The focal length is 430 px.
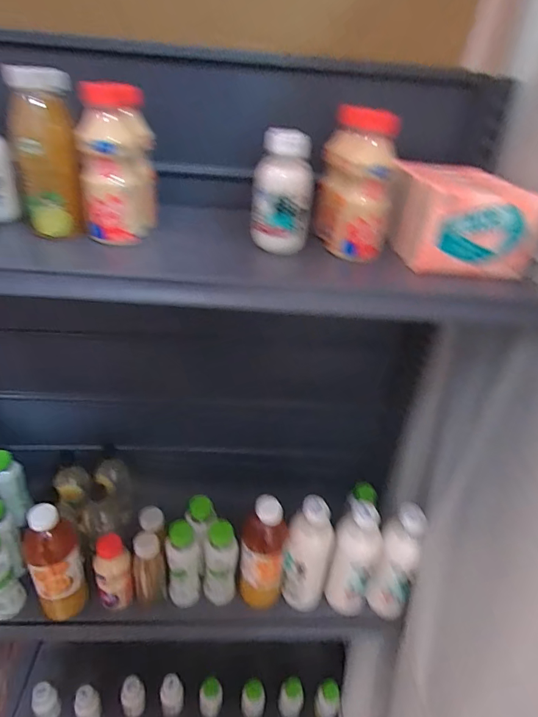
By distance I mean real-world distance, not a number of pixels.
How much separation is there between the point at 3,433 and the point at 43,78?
0.75 metres

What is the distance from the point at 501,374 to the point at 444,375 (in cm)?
24.8

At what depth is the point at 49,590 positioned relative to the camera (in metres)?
0.73

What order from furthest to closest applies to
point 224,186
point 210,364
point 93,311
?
point 210,364 > point 93,311 > point 224,186

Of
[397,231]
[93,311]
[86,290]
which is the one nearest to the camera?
[86,290]

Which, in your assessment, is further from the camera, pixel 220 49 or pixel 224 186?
pixel 224 186

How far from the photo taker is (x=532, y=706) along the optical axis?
18.71 inches

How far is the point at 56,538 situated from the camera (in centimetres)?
70.8

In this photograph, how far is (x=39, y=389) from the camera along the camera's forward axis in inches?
34.59

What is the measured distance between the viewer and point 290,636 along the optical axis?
804 mm

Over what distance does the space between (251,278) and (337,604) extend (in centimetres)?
68.0

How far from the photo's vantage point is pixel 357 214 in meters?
0.50

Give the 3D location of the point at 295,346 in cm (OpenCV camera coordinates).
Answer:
(5.4, -2.5, 87.1)

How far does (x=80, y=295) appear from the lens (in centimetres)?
43.0

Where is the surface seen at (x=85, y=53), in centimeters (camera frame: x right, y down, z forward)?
(-22.9, -38.0, 53.6)

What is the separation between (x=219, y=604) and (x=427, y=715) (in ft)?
1.29

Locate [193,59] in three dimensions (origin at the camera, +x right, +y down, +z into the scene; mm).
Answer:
(-105, -413, 594)

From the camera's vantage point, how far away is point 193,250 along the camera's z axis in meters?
0.52

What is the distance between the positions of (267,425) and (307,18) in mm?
716

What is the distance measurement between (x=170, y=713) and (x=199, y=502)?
0.72 meters

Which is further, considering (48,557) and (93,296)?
(48,557)

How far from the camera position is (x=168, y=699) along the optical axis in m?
1.11

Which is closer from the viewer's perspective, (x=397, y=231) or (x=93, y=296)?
(x=93, y=296)
